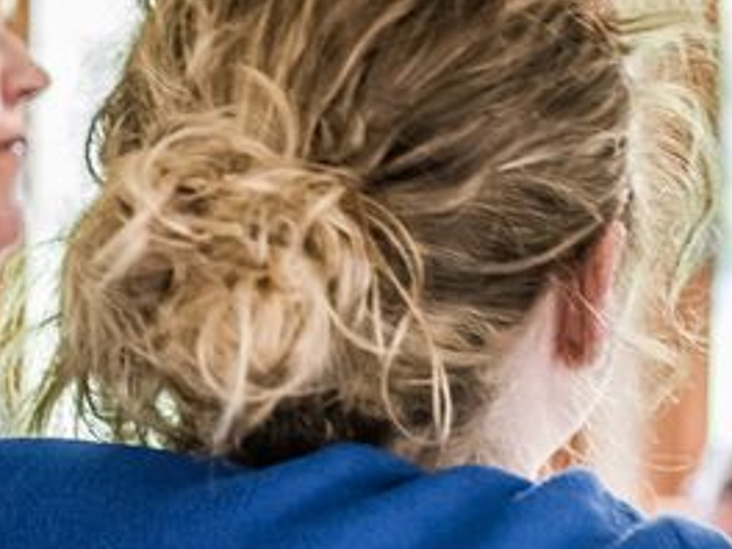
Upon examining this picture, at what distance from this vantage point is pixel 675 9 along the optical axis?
90 cm

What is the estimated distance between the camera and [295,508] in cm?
72

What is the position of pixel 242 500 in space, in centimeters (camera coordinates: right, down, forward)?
(-4, 7, 72)

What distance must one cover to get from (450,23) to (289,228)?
0.36ft

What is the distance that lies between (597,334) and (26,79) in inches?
26.6

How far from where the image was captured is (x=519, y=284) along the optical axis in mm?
837

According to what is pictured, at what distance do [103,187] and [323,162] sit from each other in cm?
9

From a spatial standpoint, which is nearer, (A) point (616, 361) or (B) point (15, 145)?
(A) point (616, 361)

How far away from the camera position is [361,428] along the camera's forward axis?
2.69ft

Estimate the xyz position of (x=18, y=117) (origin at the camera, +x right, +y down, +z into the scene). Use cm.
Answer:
(-23, -10, 146)

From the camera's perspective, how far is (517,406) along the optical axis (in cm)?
86

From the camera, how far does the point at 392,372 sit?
80 centimetres

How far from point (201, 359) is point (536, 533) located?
13 cm

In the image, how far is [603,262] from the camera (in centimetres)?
87

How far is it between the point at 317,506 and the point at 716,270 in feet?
12.1

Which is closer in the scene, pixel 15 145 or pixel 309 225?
pixel 309 225

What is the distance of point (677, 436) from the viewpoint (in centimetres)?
433

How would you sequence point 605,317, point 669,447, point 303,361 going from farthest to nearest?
point 669,447
point 605,317
point 303,361

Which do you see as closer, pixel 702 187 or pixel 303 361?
pixel 303 361

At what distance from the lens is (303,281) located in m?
0.73

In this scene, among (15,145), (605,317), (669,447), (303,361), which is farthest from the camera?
(669,447)

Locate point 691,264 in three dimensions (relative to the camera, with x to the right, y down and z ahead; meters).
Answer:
(0.15, 0.00, 1.04)

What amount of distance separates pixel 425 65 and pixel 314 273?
98 millimetres
